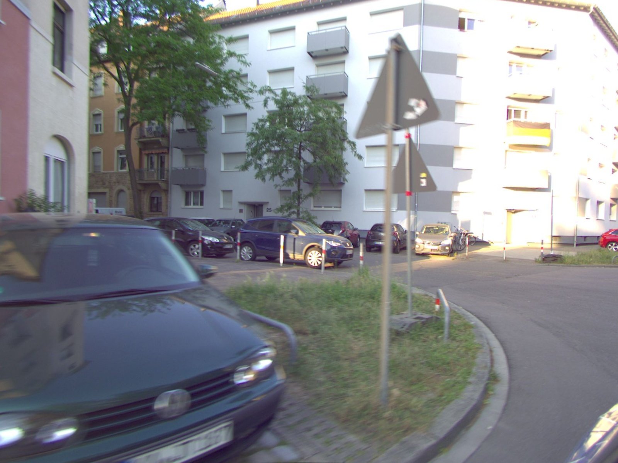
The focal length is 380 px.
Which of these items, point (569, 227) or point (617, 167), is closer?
point (569, 227)

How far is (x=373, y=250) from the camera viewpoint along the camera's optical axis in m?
20.1

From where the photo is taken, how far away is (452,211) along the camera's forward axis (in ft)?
80.3

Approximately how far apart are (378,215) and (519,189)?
30.9ft

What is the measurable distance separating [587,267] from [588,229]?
16.6m

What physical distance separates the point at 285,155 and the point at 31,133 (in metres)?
11.6

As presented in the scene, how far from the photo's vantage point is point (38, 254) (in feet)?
8.47

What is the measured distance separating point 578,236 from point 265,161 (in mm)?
21357

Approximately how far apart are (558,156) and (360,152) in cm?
1347

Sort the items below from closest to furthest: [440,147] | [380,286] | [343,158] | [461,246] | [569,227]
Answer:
[380,286], [461,246], [343,158], [440,147], [569,227]

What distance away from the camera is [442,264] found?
46.2 ft

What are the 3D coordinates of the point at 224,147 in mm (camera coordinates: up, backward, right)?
(6211, -29162, -6410)

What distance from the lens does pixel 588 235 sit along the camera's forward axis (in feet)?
91.4

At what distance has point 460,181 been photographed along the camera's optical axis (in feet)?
80.3

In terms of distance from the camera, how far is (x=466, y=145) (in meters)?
24.8

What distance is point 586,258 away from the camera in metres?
16.1

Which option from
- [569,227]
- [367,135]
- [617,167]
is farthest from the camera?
[617,167]

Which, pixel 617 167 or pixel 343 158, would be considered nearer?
pixel 343 158

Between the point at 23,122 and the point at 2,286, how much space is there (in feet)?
27.6

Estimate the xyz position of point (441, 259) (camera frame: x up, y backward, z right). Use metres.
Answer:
(-1.12, -16.26, 5.60)

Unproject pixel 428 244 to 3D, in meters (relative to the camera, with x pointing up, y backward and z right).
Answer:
(-0.58, -17.88, 5.53)

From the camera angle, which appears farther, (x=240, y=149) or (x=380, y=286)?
(x=240, y=149)

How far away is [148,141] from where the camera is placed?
3228cm
